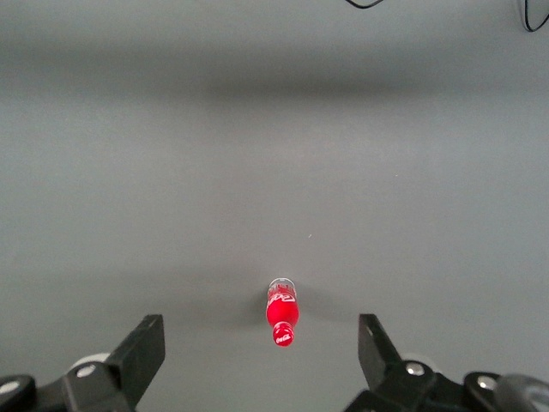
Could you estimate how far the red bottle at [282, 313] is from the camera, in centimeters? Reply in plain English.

Maybe 54.7 cm.

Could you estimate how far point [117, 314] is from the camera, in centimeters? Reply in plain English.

Maybe 64.3 cm.

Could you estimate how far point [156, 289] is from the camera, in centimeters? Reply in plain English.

Maybe 63.6 cm.

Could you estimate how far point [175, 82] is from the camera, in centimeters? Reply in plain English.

Maybe 60.5 cm.

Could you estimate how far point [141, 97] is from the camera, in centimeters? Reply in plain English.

Maybe 60.7 cm.

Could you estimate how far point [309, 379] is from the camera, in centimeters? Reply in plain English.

Maybe 65.7 cm.

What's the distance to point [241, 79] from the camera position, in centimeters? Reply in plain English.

Point [241, 79] sits about 60.5 cm away.

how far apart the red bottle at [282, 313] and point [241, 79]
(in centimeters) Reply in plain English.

Just about 40.9 cm.

